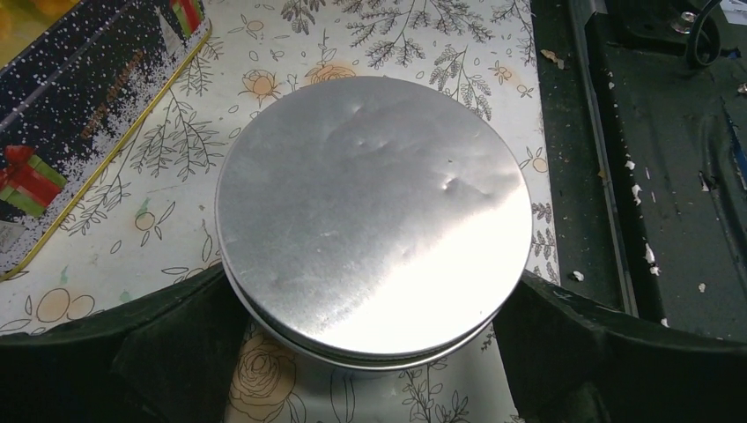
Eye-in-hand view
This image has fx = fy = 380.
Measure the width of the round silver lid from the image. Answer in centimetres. 7.8
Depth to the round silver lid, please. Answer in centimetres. 9.4
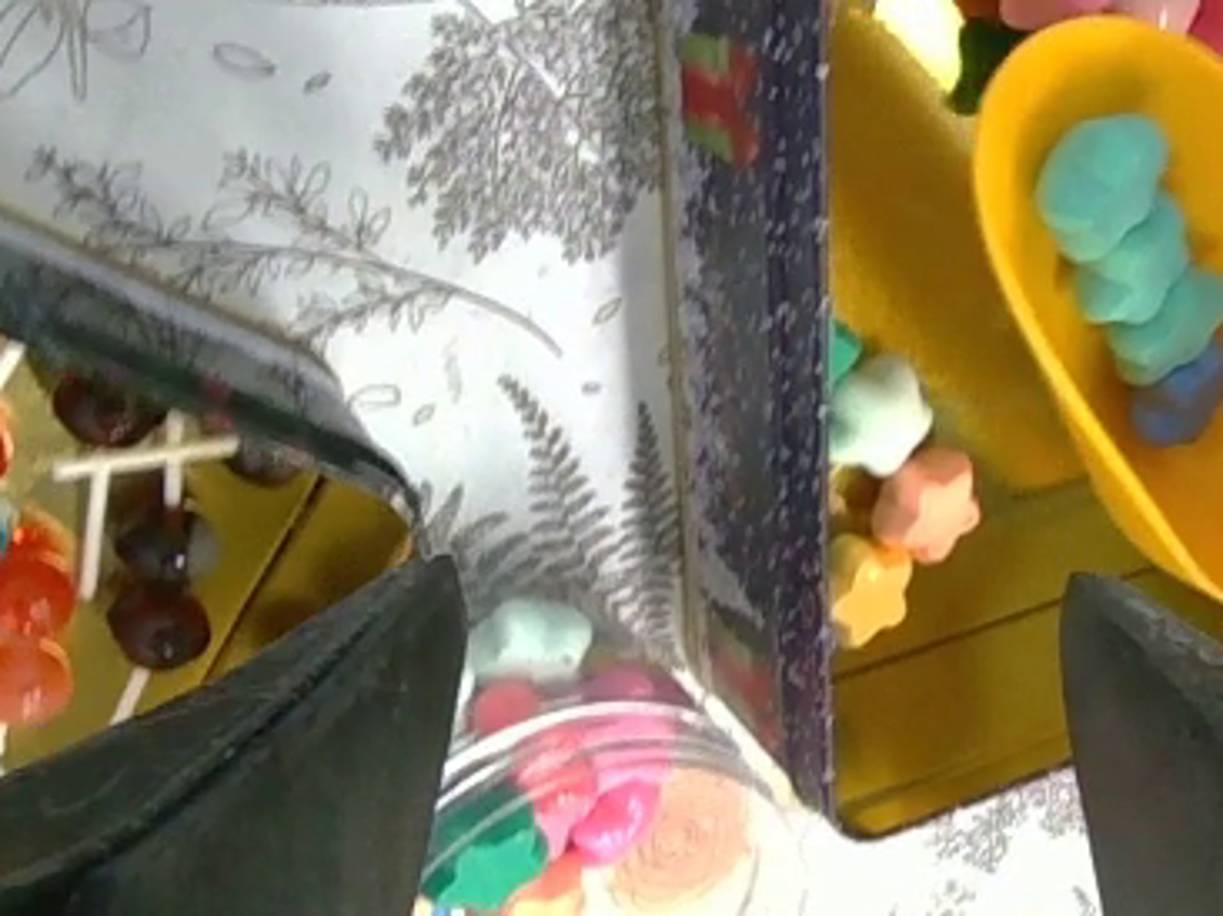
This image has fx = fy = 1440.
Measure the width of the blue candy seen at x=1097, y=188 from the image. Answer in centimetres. 2.3
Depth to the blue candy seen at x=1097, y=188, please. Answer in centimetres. 22.3
